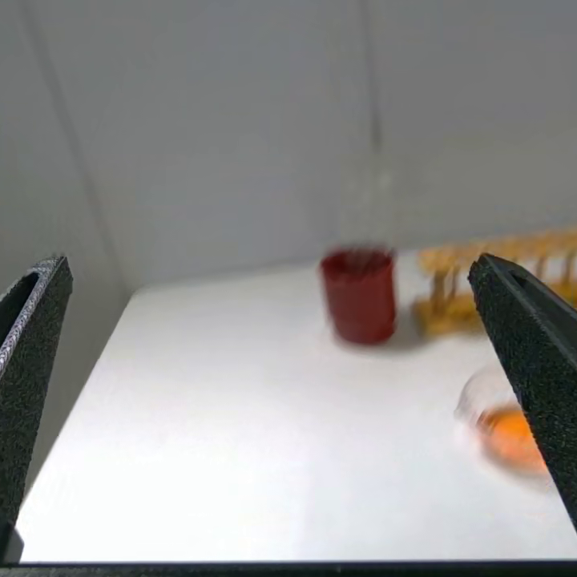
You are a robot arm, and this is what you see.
**To pick up the red cup at (361, 319), how wide is it across?**
2.8 inches

**Estimate the physical length of the red cup at (361, 319) from the picture.**
4.2 inches

